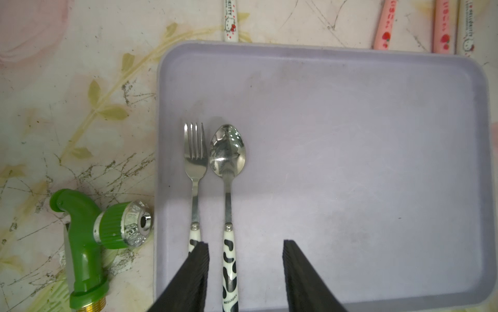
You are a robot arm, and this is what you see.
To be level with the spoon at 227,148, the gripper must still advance 3.6 inches.
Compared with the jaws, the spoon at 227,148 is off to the left.
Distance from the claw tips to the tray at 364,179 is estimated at 6.9 inches.
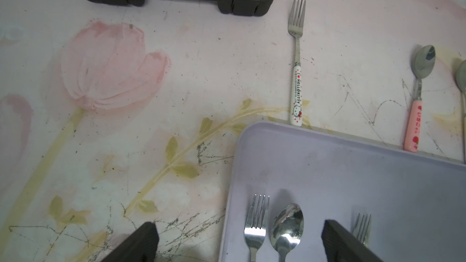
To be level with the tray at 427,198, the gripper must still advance 4.5 inches.
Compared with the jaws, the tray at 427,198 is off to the right.
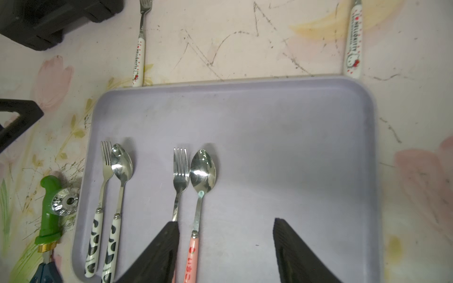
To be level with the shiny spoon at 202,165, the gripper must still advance 3.8 inches.
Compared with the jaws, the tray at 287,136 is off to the right.
